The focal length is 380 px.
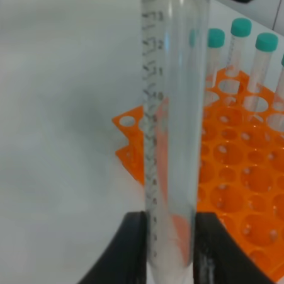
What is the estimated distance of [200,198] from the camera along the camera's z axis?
326 millimetres

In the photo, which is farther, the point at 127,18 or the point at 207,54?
the point at 127,18

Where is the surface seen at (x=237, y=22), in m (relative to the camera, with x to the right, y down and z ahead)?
(0.102, -0.128, 0.406)

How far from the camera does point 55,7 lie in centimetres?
65.4

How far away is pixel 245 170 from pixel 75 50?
0.332m

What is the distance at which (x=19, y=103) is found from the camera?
48.7 cm

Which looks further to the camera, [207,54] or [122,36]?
[122,36]

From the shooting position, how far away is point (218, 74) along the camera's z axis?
1.453ft

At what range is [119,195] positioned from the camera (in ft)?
1.284

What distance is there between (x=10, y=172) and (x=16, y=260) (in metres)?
0.327

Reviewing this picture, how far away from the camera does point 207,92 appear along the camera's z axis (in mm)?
424

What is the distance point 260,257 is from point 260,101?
0.195 metres

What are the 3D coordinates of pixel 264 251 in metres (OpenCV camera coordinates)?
(0.093, 0.083, 0.286)

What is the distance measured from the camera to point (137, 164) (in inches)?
15.55

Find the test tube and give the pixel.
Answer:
[169, 147]

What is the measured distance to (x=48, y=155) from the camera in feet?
1.405

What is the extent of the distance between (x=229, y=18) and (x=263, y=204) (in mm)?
415

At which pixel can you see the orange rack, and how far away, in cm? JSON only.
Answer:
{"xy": [257, 204], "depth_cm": 32.5}

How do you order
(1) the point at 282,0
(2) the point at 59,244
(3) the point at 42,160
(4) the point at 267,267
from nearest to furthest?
(4) the point at 267,267 < (2) the point at 59,244 < (3) the point at 42,160 < (1) the point at 282,0
